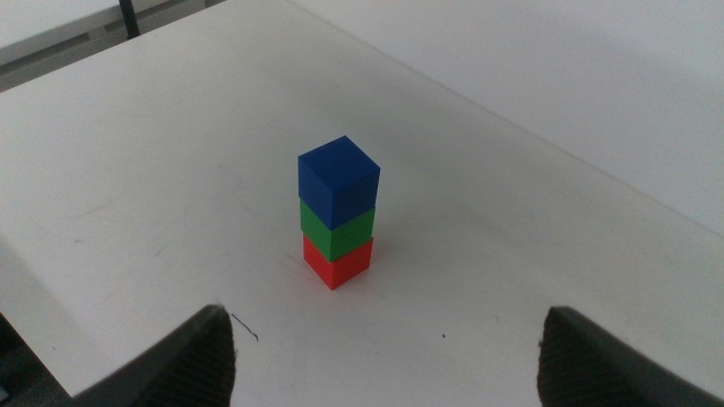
Relative to my fingertips, how far to the side is the green cube at [335, 242]? (in cm) Leave out the unit. Count right as positive.
-3.0
With a tolerance of 3 cm, is the gripper pointed at the blue cube at [337, 170]?
Nope.
Teleop check — nudging the hand 47 cm forward, would it still be short of the blue cube at [337, 170]?
Nope.
